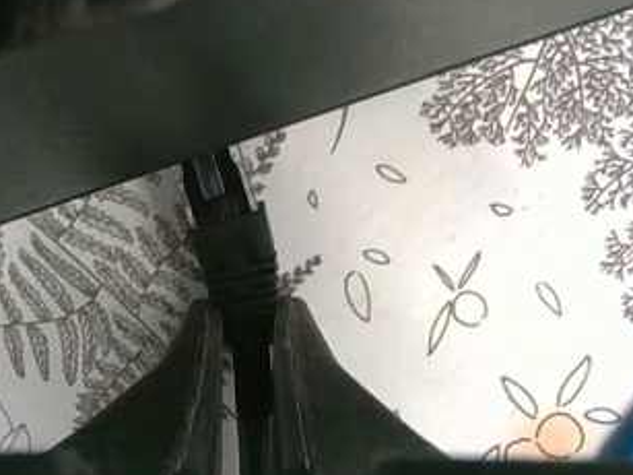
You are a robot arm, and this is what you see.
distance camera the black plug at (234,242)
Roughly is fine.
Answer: Approx. 13 centimetres.
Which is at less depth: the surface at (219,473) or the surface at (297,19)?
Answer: The surface at (297,19).
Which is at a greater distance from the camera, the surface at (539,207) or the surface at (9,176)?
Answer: The surface at (539,207).
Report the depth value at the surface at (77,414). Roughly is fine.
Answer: Approx. 16 centimetres.
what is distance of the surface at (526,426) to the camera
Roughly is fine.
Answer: Approx. 16 centimetres.
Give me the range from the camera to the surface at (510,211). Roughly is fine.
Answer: Approx. 15 centimetres.
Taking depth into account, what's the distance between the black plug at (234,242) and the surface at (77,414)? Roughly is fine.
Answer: Approx. 5 centimetres.
